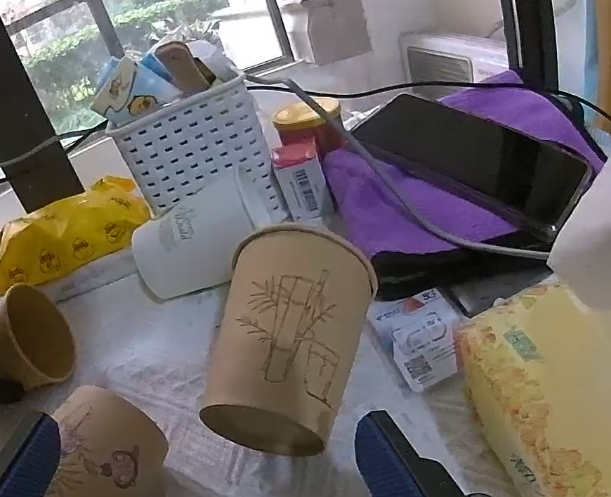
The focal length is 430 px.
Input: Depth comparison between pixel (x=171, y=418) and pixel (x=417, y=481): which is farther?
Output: Pixel (x=171, y=418).
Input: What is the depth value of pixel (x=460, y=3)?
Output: 187.6 centimeters.
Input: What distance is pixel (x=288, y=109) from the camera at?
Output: 32.7 centimeters.
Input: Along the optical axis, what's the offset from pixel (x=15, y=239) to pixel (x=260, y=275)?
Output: -9.4 centimeters.
